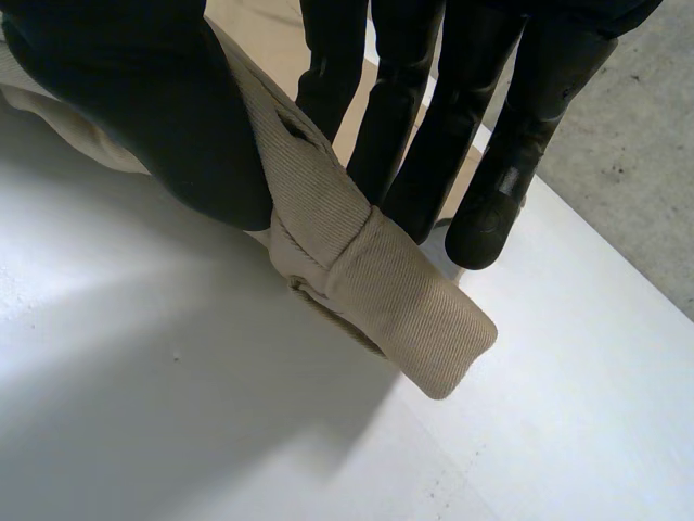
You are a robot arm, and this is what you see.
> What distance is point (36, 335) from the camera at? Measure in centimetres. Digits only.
13.8
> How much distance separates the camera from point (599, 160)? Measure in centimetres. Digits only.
59.0
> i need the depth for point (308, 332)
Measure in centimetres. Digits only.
19.3
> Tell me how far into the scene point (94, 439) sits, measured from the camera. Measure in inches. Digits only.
5.0
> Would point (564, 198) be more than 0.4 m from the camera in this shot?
yes
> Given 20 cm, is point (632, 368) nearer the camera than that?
no
